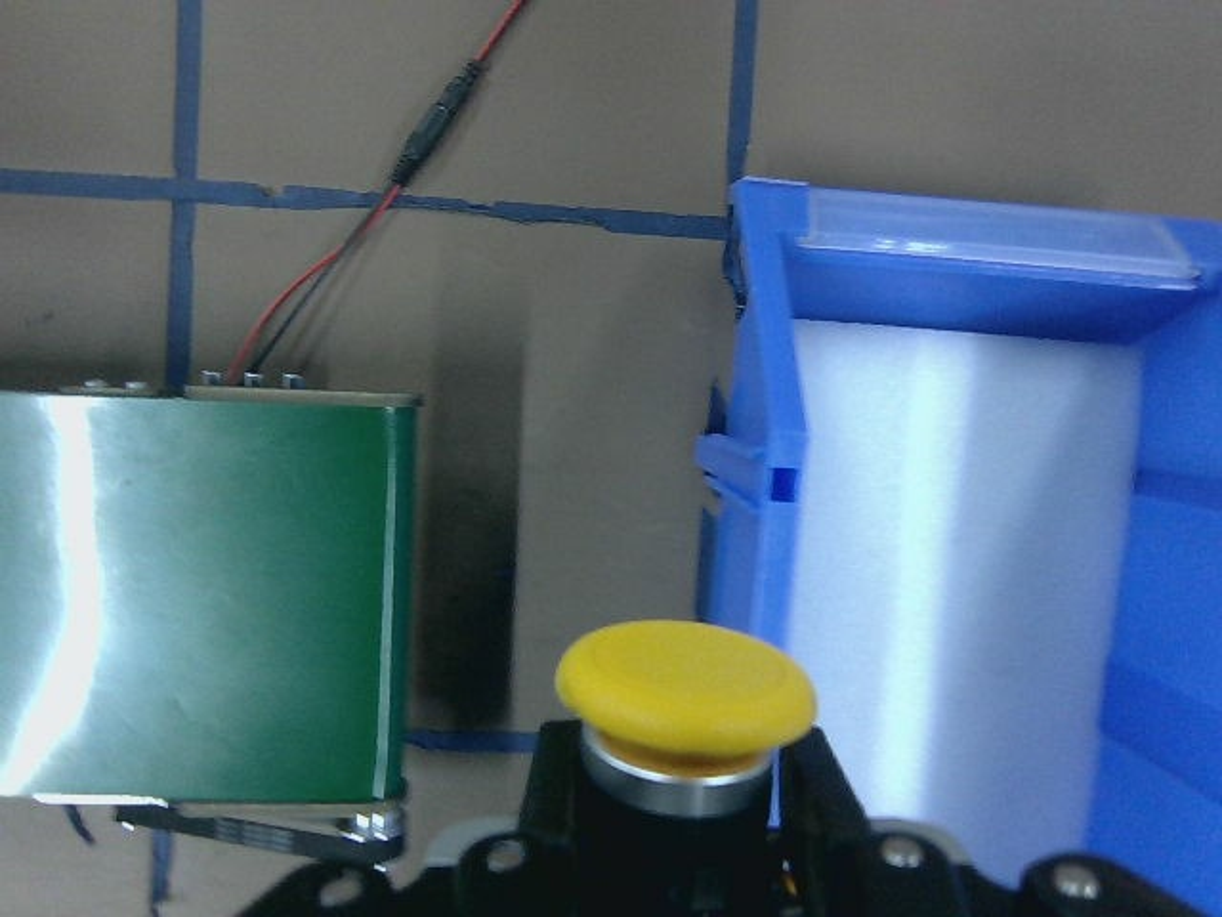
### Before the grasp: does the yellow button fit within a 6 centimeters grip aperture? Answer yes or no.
yes

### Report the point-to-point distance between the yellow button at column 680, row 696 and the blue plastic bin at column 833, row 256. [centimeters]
23.6

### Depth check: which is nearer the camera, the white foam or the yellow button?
yellow button

